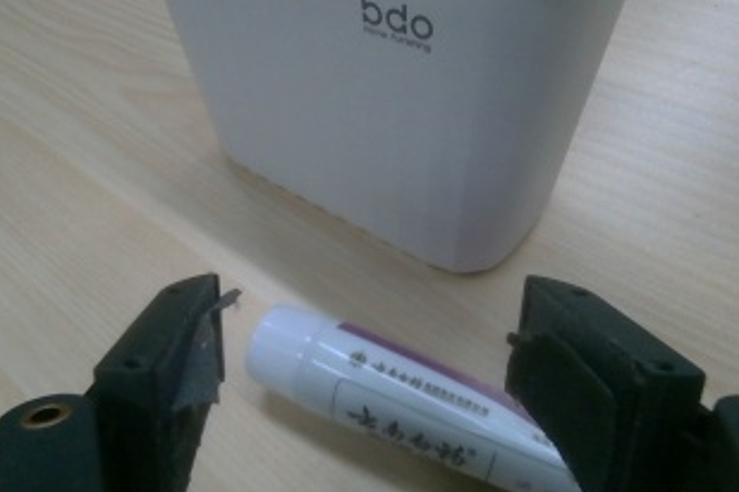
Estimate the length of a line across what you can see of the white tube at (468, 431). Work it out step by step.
Physical size ≈ 2.3 cm
Opposite edges: (454, 466), (487, 385)
Size in pixels = √((487 − 454)² + (466 − 385)²) = 87 px
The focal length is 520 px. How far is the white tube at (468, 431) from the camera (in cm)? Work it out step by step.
Distance from the camera = focal length × physical size / size in pixels = 520 × 2.3 / 87 = 13.7 cm
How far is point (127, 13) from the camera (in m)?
0.340
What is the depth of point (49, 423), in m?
0.063
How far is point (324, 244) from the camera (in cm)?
20.9
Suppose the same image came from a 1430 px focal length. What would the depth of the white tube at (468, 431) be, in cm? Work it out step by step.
Distance from the camera = focal length × physical size / size in pixels = 1430 × 2.3 / 87 = 37.8 cm
